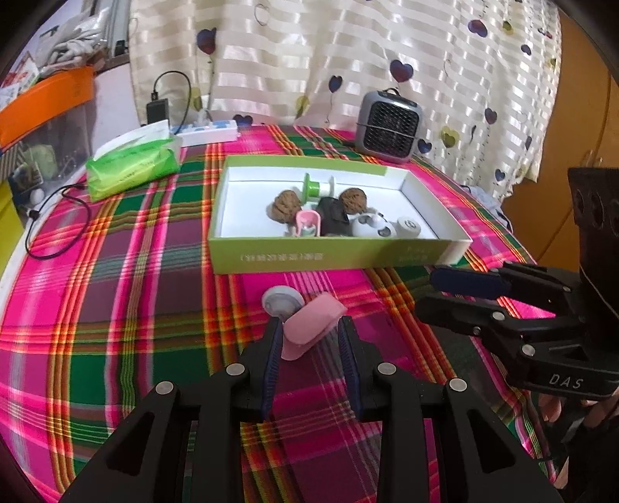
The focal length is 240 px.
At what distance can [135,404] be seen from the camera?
0.092 meters

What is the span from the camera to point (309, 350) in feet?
0.460

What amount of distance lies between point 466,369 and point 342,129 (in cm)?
57.5

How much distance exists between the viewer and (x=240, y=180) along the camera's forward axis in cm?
26.0

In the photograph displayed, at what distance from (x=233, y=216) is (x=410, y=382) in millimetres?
200

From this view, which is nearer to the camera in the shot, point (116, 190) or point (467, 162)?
point (116, 190)

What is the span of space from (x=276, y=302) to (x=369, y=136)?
0.368 metres

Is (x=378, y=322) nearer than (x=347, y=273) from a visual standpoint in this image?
Yes

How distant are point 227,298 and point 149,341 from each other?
6.3 cm

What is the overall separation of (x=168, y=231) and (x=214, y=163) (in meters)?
0.152

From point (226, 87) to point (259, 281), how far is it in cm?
43.6

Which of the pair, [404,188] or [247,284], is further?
[404,188]

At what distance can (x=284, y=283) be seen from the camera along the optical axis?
0.173m

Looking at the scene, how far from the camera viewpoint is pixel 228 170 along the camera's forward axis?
0.243m

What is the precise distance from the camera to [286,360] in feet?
0.436

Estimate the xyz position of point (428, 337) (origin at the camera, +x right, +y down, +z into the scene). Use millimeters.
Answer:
(90, 56, 157)

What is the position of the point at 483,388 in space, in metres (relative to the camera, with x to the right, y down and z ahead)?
(0.135, 0.097, 0.128)

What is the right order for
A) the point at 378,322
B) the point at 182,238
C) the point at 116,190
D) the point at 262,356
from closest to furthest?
the point at 262,356
the point at 378,322
the point at 182,238
the point at 116,190

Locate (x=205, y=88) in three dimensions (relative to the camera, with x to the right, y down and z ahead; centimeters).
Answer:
(-21.3, -35.6, 35.5)

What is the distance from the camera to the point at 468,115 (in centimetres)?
51.8

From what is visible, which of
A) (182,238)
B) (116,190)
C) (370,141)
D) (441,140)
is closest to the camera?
(182,238)

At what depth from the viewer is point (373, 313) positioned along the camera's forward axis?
0.166 m

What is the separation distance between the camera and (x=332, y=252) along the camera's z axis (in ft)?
0.565
